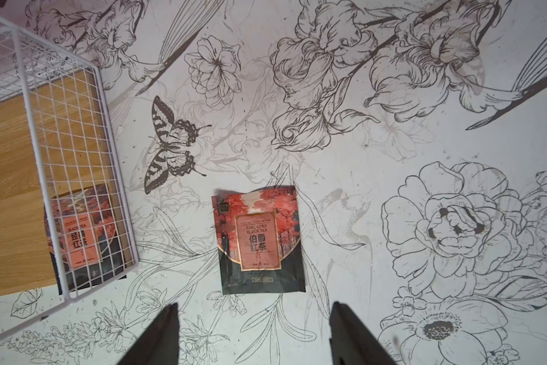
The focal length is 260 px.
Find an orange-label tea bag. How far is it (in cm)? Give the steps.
Location: (79, 241)
Opposite edges: (74, 216), (84, 265)
Size in the image = √((84 - 74)² + (265 - 216)²) = 50 px
Real size ≈ 4.7 cm
Depth = focal length × real size / size in the image = 260 × 4.7 / 50 = 24.4 cm
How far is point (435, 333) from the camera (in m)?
0.22
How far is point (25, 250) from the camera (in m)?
0.27
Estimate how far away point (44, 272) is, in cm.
27.1
